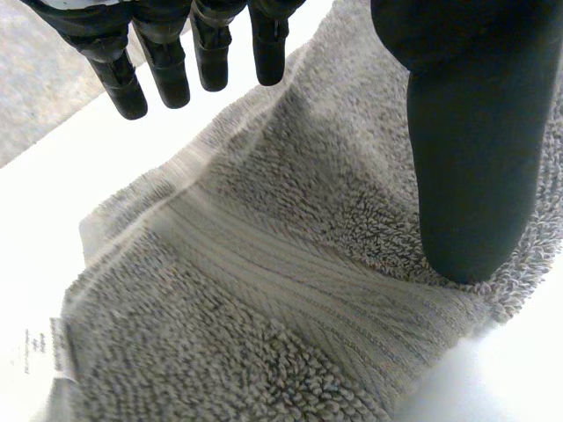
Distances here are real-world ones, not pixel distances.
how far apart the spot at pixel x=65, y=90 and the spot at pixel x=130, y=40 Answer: Estimated: 0.132 m.
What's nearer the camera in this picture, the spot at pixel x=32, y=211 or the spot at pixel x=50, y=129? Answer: the spot at pixel x=32, y=211
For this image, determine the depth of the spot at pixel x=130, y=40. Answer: 0.561 m.
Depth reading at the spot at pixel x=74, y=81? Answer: Approximately 0.530 m.
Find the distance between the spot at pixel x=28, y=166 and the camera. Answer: That's 0.480 m.
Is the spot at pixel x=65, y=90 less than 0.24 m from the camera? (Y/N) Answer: N
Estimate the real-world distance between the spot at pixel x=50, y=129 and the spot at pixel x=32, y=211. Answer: It comes to 0.181 m.
